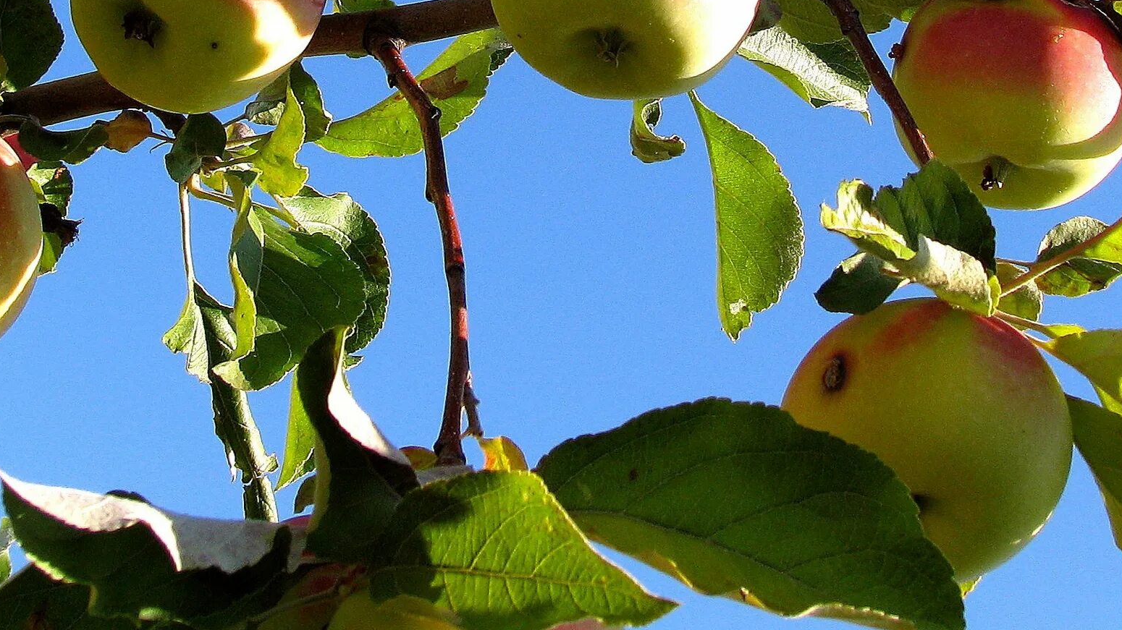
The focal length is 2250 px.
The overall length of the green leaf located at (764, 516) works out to 3.3 in.
